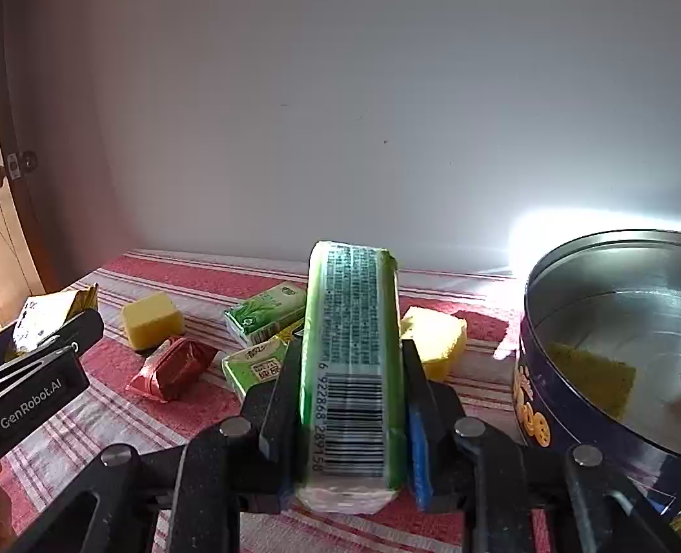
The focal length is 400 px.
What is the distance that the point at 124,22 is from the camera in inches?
18.31

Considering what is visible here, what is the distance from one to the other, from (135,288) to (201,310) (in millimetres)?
149

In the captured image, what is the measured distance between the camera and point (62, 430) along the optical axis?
9.94 inches

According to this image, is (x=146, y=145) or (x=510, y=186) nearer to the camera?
(x=510, y=186)

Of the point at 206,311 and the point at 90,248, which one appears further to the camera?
the point at 90,248

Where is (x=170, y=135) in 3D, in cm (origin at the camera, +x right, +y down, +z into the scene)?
(-25.3, -20.4, 52.3)

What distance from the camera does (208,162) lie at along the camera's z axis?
51.2 cm

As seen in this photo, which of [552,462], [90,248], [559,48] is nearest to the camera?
[552,462]

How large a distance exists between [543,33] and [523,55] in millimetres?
29

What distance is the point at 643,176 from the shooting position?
28.3 cm

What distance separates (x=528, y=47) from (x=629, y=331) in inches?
10.33

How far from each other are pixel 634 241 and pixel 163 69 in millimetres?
614

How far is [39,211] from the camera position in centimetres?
76.0

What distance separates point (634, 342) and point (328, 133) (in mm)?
366

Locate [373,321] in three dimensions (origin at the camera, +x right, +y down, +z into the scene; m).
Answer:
(0.009, 0.012, 0.106)

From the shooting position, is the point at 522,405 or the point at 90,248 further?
the point at 90,248

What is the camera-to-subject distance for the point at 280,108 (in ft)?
1.40

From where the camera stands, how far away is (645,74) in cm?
23.8

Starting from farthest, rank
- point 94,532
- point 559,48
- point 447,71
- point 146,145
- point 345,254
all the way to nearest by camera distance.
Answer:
point 146,145, point 447,71, point 559,48, point 345,254, point 94,532

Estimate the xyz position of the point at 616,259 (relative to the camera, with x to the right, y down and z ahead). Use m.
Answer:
(0.248, -0.010, 0.297)

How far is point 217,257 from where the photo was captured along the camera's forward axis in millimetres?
555

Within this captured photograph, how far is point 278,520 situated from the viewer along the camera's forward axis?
0.617 ft

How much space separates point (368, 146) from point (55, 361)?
0.36 m
